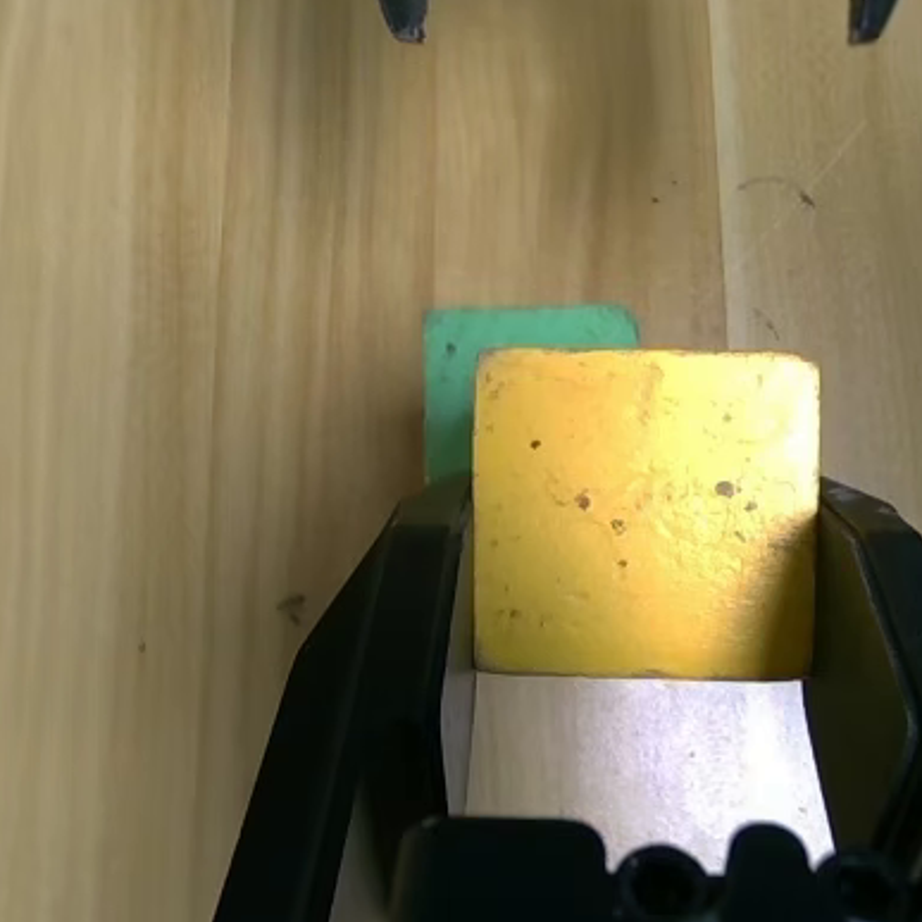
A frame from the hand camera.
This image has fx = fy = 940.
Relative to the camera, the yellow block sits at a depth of one hundred seven millimetres.
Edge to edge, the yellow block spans thirty-nine millimetres.
